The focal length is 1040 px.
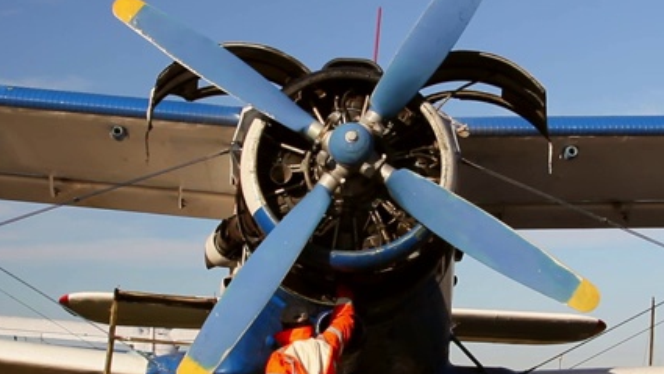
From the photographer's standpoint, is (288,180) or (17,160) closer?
(288,180)

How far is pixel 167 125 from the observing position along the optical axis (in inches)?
321

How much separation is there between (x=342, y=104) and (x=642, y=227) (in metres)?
4.29

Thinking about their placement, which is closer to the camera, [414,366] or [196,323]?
[414,366]

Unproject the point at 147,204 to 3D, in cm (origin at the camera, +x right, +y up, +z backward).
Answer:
(-170, -16, -979)

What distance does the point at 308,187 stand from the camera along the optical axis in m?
6.33

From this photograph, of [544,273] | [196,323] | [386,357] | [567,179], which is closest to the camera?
[544,273]

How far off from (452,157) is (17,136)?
3936 mm

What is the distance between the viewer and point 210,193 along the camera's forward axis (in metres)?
9.45

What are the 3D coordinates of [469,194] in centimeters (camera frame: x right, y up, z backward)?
(120, -7, -905)

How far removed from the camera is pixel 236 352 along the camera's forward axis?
7363 millimetres

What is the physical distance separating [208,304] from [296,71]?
1726 millimetres

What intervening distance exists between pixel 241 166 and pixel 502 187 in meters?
3.28

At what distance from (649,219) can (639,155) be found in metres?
1.30

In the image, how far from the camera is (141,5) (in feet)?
21.8

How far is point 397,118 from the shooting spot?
6544 millimetres

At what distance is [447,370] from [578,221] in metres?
2.65

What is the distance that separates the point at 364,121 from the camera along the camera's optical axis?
616 centimetres

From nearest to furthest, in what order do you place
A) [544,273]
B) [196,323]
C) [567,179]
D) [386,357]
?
[544,273]
[386,357]
[567,179]
[196,323]

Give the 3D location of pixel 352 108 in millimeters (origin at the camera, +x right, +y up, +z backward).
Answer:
(127, 484, -6492)

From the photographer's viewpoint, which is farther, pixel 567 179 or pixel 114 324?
pixel 567 179

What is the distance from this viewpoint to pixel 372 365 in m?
7.29

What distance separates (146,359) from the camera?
8.21 m
